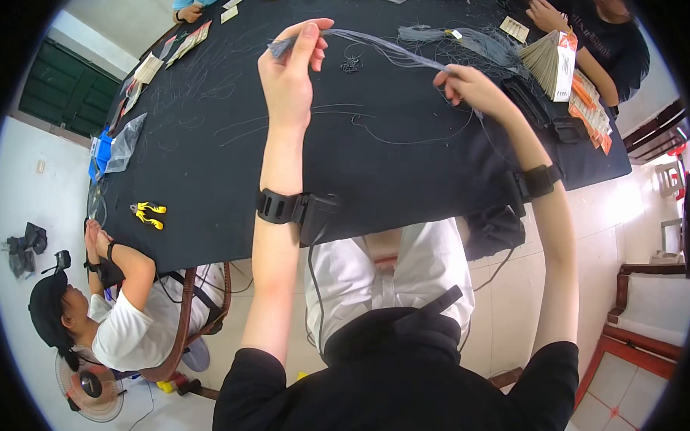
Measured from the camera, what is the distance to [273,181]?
0.783 feet

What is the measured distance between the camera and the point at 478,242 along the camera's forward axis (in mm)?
898

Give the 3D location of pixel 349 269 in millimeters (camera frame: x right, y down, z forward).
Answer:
(9, 119, 508)

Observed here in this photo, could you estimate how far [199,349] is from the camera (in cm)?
113.9

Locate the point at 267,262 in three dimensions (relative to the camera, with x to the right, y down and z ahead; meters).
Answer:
(-0.094, 0.056, 0.268)

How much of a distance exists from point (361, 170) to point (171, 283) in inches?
27.73

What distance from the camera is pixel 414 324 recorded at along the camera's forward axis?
375 millimetres

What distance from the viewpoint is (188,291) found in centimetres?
44.7

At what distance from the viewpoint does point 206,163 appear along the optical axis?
0.397 meters

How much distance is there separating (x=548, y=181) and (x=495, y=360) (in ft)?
3.344

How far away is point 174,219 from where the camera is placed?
40.0cm

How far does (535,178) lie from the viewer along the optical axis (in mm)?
221

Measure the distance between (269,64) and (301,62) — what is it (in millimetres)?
30

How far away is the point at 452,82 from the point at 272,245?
337 mm

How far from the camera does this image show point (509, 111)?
22.0cm

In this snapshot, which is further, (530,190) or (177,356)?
(177,356)

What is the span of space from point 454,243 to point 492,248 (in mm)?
573

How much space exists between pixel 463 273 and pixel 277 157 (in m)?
0.467

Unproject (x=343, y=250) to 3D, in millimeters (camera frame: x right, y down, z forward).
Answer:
(-4, 78, 527)

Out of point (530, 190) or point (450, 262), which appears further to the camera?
point (450, 262)
